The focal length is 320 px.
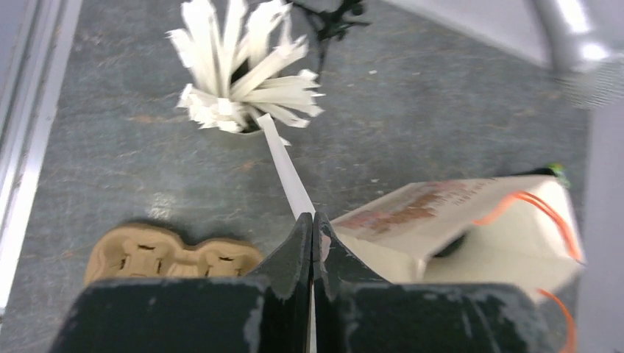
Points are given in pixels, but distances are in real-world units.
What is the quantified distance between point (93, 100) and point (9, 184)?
0.495 feet

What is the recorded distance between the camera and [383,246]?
0.347 metres

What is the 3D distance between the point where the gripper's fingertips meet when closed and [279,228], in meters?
0.387

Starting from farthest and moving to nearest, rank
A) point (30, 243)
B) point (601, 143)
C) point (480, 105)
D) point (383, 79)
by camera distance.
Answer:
point (601, 143) > point (480, 105) > point (383, 79) > point (30, 243)

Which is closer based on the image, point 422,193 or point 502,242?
point 502,242

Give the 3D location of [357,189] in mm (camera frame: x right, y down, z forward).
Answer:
(73, 21, 577)

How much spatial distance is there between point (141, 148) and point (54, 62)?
15.8 cm

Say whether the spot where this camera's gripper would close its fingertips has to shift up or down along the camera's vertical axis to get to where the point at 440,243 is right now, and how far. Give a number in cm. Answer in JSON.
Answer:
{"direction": "down", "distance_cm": 4.4}

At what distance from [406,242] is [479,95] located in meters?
0.497

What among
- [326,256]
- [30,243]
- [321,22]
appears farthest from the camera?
[321,22]

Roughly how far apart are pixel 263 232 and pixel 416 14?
0.521m

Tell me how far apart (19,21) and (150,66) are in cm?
16.9

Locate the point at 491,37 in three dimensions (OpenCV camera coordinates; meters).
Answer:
(0.384, -0.310, 0.696)

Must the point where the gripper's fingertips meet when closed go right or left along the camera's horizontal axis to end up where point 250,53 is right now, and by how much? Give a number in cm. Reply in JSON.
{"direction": "left", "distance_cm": 7.0}

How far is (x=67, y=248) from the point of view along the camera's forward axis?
0.427 meters

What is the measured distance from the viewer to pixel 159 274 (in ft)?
1.384

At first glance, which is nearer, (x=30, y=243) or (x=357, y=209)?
(x=30, y=243)

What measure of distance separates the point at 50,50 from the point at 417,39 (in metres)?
0.611

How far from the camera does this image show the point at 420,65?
634mm

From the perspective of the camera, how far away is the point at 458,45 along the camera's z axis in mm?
670

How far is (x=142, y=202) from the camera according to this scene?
460mm

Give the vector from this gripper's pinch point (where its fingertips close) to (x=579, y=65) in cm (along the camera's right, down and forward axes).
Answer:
(19.2, -10.0, 7.9)

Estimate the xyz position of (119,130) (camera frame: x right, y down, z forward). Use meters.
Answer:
(-0.284, -0.068, 0.453)

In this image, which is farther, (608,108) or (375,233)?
(608,108)

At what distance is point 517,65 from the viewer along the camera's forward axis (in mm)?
726

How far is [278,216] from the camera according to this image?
20.74 inches

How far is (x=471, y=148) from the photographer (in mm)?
669
